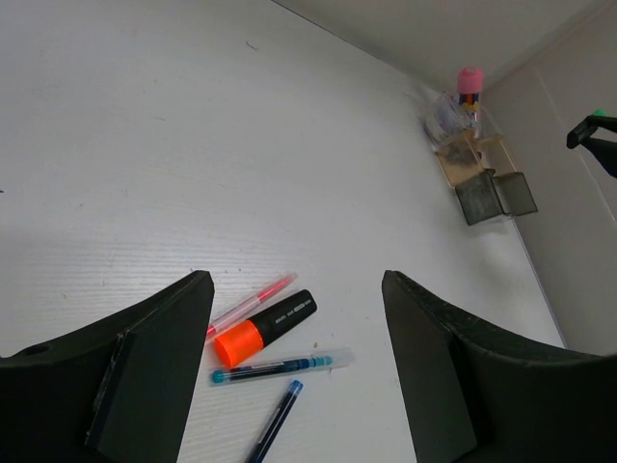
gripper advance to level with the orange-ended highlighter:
5cm
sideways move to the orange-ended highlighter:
3cm to the left
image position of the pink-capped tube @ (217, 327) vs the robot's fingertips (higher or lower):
lower
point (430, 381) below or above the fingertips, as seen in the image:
below
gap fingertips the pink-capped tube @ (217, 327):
16cm
